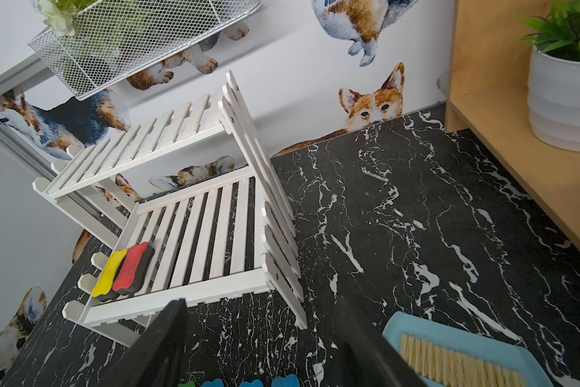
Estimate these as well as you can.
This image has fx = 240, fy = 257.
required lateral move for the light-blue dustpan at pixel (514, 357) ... Right.
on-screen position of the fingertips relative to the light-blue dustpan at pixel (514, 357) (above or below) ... Above.
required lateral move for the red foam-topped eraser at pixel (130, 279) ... Left.
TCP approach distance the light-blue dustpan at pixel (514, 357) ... 8.7 cm.
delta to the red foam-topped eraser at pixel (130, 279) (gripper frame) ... 18.8 cm to the left; 19.4 cm down; 18.4 cm forward.
